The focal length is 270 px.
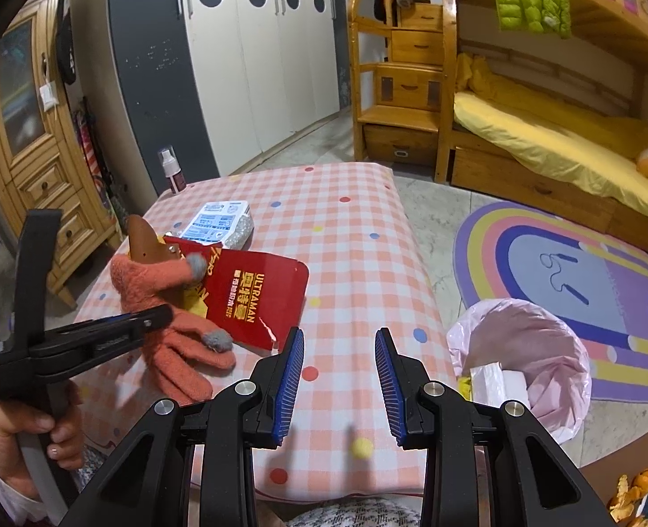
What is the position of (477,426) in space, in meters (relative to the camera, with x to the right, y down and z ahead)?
(0.044, 0.047, 0.060)

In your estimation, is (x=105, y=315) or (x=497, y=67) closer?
(x=105, y=315)

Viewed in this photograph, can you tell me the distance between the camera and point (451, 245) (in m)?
0.909

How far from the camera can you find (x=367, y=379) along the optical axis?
0.190 metres

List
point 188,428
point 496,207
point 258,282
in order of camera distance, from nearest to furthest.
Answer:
point 188,428 < point 258,282 < point 496,207

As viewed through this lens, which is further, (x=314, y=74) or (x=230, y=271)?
(x=314, y=74)

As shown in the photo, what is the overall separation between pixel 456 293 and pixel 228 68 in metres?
1.501

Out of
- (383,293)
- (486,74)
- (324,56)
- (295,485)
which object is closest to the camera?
(295,485)

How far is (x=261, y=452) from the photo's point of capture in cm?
15.4

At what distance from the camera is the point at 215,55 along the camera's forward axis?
40.02 inches

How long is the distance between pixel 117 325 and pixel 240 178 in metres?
0.404

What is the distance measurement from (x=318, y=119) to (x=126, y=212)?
5.314 feet

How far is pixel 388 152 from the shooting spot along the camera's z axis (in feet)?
4.604

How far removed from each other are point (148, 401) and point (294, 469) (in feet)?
0.467

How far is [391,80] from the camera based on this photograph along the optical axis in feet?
4.248

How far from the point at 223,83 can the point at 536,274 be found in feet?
5.449

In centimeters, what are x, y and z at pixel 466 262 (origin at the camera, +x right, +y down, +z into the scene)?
(48.2, -0.4, 84.2)

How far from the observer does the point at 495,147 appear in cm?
97.6

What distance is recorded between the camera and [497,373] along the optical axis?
415 mm

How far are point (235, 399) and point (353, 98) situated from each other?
55.02 inches

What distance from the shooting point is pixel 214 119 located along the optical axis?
119.6 cm

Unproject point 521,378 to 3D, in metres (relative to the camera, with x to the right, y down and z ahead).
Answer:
(0.389, 0.226, 0.404)

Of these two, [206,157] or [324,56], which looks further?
[324,56]
